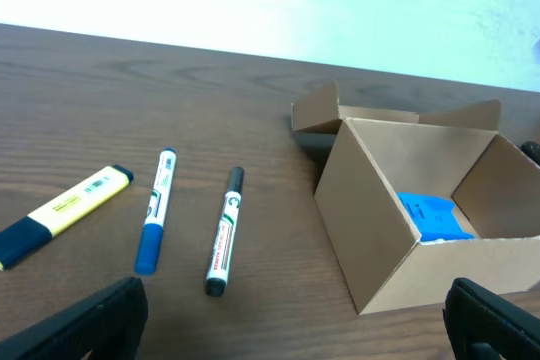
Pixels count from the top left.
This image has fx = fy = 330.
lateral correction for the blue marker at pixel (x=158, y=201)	left
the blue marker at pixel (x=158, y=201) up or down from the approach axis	down
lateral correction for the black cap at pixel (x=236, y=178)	left
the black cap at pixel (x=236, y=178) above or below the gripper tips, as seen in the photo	above
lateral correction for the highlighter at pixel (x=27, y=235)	left
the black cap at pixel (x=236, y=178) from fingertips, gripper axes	0.056 meters to the left / 0.068 meters down / 0.220 meters forward
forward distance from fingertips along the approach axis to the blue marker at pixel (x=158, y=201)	0.171 meters
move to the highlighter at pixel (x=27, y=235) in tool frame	0.189 meters to the left / 0.063 meters down / 0.117 meters forward
